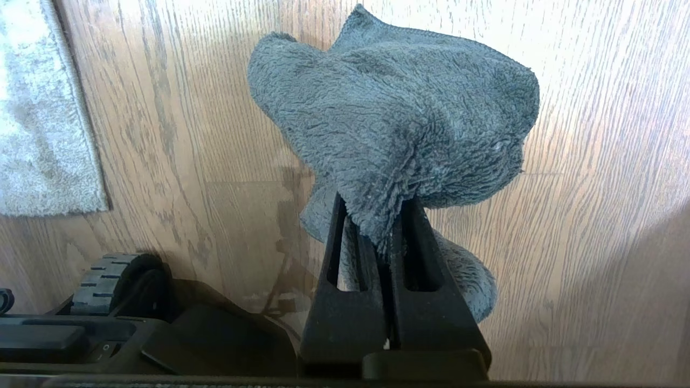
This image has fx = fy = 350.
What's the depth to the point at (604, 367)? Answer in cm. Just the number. 57.1
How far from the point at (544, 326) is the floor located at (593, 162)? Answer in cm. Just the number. 26.9
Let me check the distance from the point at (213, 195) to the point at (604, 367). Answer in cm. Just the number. 68.3
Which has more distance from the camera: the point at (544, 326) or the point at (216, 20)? point at (544, 326)
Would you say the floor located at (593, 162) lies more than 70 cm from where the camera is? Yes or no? No.
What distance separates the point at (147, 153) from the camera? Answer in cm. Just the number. 48.6
